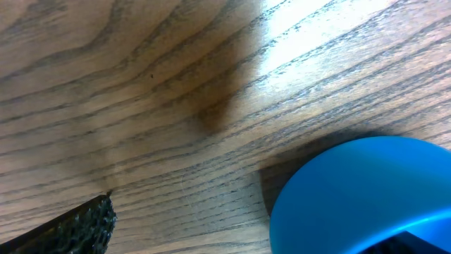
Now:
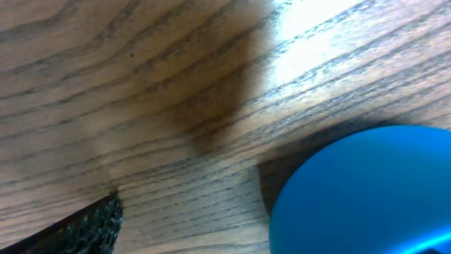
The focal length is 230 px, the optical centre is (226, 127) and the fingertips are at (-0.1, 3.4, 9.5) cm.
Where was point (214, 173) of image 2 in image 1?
[221, 177]
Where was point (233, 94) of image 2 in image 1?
[238, 108]
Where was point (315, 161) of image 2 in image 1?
[309, 167]
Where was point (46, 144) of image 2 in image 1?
[73, 151]
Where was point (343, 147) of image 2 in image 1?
[333, 154]
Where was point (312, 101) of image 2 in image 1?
[307, 114]
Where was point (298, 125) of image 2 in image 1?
[294, 135]
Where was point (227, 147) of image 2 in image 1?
[232, 154]
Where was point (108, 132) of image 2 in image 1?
[128, 141]
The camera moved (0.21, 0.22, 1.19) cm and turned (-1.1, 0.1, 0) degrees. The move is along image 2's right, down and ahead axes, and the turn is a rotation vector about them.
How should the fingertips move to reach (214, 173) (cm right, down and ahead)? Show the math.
In image 1: (221, 177)
Lens distortion: small
Corrected for the turn = (221, 177) rotated by (1.1, -0.1, 0) degrees = (221, 172)
Parallax in x = 221 − 214 = 7 px, too small to triangulate
Depth by eye ≈ 9.2 cm
Right of the camera = (x − centre x) × depth / focal length = (214 − 226) × 9.2 / 230 = -0.5 cm
Down from the camera = (y − centre y) × depth / focal length = (173 − 127) × 9.2 / 230 = 1.8 cm
From the fingertips = (right, down, depth) − fingertips = (-0.5, 1.8, 9.2) − (-0.1, 3.4, 9.5) = (-0.4, -1.6, -0.3) cm
If I closed now, would that point be between the fingertips? maybe
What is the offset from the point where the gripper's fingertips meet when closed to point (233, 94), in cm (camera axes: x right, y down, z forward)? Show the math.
In image 1: (238, 108)
Lens distortion: small
Corrected for the turn = (238, 108) rotated by (1.1, -0.1, 0) degrees = (238, 104)
Parallax in y = 104 − 94 = 10 px
Pixels from centre = 104 − 127 = -23 px
Depth = (focal length × move down − pixels from centre × move ahead) / parallax = (230 × 0.22 − (-23) × 1.19) / 10 = (50.6 − (-27.37)) / 10 = 77.97 / 10 = 7.8 cm
Right of the camera = (x − centre x) × depth / focal length = (233 − 226) × 7.8 / 230 = 0.2 cm
Down from the camera = (y − centre y) × depth / focal length = (94 − 127) × 7.8 / 230 = -1.1 cm
From the fingertips = (right, down, depth) − fingertips = (0.2, -1.1, 7.8) − (-0.1, 3.4, 9.5) = (0.3, -4.5, -1.7) cm
If I closed now, would that point be between the fingertips? no
